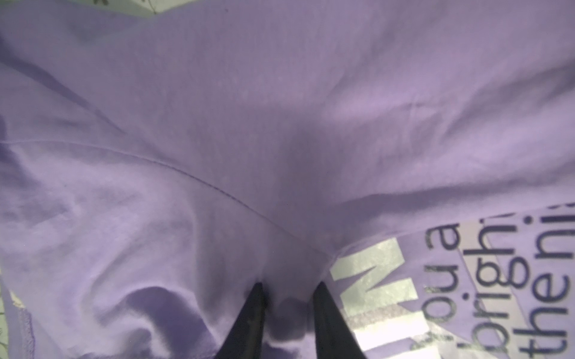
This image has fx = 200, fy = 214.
The fingertips would draw level with the lavender cloth at <220, 137> after a forward move of 0.025m.
To grasp the lavender cloth at <220, 137>, the jaws have to slide left.
The gripper's vertical error to the lavender cloth at <220, 137>, expressed in its own frame, is 0.063m up.
